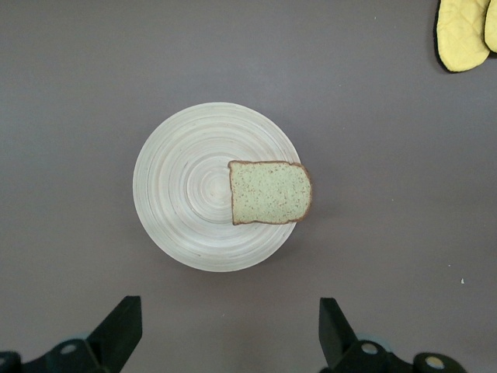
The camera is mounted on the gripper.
**Starting at the gripper's fingertips, how far do you go along each camera axis (x forward, y left, z up) to get to the bread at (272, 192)? Answer in millimeters as x, y, z.**
354, -47, 58

